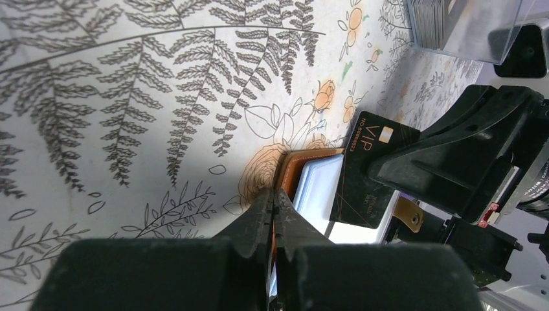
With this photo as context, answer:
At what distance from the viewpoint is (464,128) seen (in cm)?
20.0

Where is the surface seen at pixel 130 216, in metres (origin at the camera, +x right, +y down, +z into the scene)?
(-0.050, 0.020, 0.095)

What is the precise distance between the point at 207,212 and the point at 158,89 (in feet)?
0.194

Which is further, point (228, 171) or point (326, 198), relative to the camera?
point (326, 198)

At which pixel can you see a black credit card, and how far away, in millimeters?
(362, 177), 210 millimeters

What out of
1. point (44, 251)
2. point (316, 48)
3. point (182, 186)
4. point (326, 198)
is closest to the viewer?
point (44, 251)

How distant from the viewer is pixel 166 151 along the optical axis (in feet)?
0.313

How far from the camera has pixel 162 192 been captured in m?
0.101

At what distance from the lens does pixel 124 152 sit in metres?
0.085

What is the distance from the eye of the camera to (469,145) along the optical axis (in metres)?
0.204

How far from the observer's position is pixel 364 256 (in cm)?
3.3

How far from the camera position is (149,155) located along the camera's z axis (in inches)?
3.60

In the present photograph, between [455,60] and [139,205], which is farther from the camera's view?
[455,60]

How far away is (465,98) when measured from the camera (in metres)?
0.222

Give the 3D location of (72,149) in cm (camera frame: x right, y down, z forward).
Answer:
(-5.5, -0.2, 7.4)

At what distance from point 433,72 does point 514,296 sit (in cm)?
31.0

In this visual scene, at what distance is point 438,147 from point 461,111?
4.2 cm

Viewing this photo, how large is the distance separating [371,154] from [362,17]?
95 millimetres
